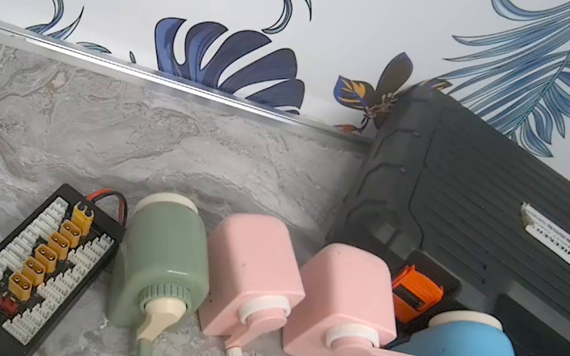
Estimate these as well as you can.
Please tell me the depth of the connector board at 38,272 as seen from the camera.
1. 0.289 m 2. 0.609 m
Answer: 1.
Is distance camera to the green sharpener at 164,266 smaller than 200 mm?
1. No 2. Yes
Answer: 1.
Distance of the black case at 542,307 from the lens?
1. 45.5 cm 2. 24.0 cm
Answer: 1.
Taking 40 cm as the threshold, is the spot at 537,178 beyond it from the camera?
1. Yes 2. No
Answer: 1.
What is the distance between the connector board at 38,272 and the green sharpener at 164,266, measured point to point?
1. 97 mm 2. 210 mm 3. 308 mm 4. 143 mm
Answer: 1.
